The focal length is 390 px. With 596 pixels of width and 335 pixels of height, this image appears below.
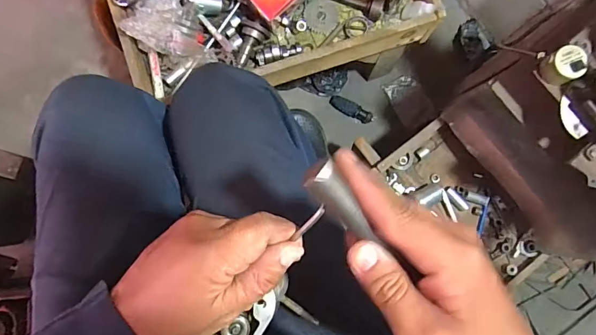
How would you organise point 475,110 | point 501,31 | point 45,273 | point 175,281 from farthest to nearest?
point 501,31 → point 475,110 → point 45,273 → point 175,281

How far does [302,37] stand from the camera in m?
0.701

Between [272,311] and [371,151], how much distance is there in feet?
1.629

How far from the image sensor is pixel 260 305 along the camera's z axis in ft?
1.027

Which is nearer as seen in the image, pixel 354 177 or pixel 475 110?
pixel 354 177

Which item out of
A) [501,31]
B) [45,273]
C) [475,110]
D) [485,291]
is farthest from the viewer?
[501,31]

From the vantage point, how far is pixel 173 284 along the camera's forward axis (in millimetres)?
226

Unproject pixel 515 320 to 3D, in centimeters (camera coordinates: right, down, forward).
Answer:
(12.3, 8.7, 21.7)

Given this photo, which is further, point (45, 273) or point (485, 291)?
point (45, 273)

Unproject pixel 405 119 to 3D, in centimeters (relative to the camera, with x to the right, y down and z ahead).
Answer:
(27.0, -11.9, 96.8)

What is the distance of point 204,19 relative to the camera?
664 millimetres

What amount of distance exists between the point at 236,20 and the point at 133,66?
190 millimetres

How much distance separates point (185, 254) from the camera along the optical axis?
227 millimetres

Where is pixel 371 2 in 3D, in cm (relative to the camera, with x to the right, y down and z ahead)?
(12.8, -28.8, 67.4)

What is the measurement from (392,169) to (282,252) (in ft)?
1.759

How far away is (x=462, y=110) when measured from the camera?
68.4cm

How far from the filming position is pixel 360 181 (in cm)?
21.6

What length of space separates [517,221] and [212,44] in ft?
2.130

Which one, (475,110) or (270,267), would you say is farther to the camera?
(475,110)

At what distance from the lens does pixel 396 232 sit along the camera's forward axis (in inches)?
8.30

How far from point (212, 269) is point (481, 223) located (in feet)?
2.125

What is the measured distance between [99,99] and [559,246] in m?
0.714

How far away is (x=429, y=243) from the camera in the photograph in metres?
0.207
